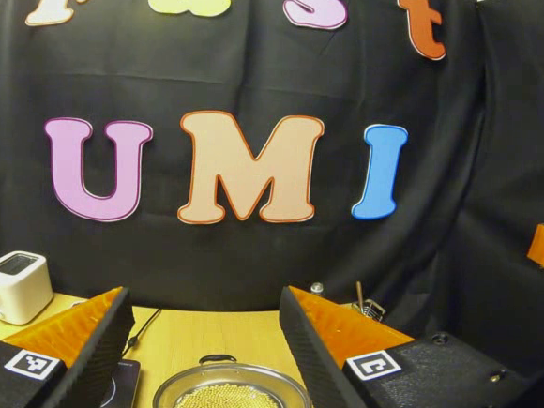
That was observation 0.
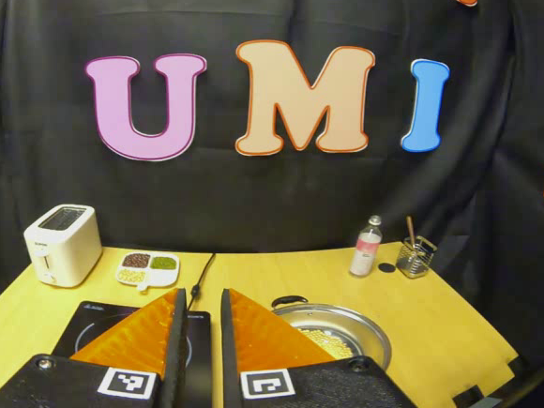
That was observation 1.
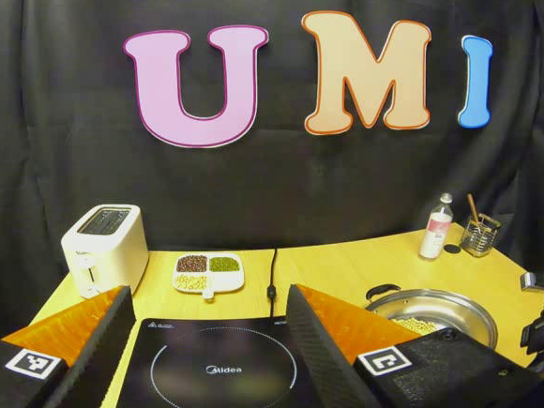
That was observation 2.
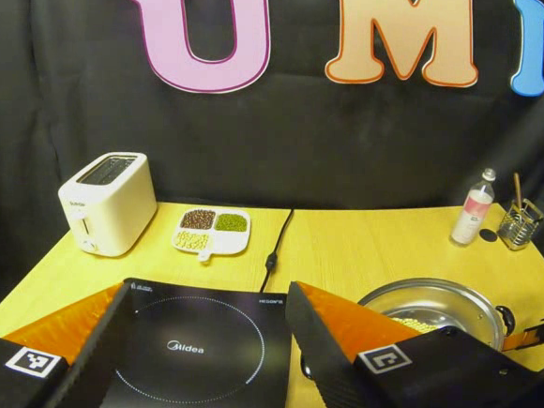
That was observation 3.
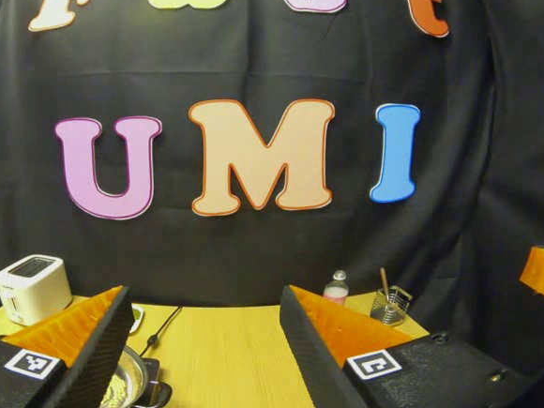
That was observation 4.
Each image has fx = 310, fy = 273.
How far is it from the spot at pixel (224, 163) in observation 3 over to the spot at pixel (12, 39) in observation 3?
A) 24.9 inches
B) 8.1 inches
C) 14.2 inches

A)

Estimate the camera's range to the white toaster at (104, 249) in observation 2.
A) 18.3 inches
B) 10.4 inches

A)

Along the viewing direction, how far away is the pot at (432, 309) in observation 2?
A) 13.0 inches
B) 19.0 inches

B)

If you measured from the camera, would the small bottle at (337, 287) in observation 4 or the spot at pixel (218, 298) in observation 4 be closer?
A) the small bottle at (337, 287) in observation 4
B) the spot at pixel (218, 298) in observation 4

A)

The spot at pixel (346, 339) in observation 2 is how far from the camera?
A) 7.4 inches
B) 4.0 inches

B)

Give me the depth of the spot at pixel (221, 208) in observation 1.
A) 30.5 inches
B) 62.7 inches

A)

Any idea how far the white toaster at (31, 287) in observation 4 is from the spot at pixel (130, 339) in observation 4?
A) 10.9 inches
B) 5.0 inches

A)

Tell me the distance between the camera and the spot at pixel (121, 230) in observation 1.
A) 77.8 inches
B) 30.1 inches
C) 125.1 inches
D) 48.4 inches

B)

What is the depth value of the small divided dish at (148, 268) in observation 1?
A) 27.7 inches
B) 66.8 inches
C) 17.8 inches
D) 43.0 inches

A)

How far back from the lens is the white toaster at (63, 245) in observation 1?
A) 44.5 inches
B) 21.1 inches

B)

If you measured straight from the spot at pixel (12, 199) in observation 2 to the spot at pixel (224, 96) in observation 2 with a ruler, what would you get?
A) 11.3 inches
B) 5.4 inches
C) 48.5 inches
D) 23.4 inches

D)

